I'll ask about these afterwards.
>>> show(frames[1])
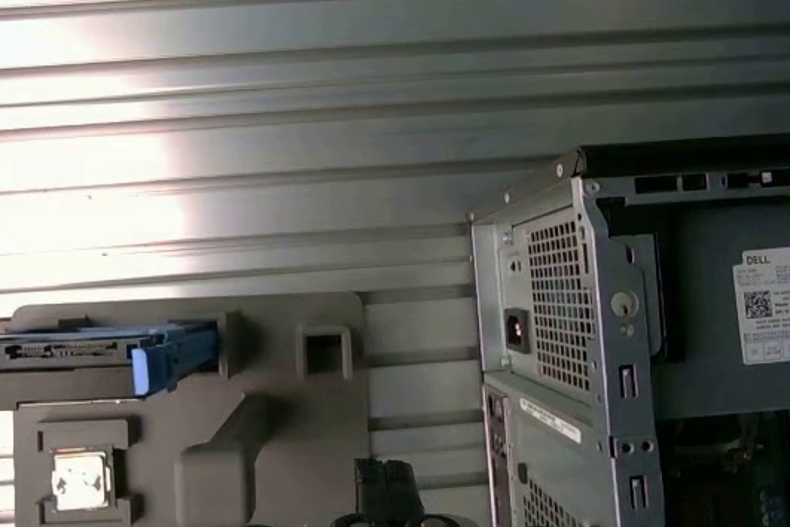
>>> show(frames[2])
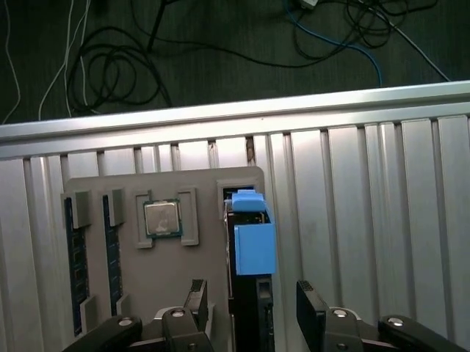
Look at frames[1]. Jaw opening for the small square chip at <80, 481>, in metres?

About 0.035 m

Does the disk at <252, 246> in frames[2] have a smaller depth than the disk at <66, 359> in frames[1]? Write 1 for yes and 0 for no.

1

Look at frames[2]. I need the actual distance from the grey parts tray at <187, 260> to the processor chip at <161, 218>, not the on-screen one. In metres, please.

About 0.053 m

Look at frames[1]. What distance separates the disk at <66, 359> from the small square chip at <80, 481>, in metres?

About 0.169 m

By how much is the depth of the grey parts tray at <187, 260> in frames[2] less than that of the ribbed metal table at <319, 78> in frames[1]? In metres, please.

0.078 m

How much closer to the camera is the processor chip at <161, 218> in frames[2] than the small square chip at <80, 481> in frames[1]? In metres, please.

0.056 m

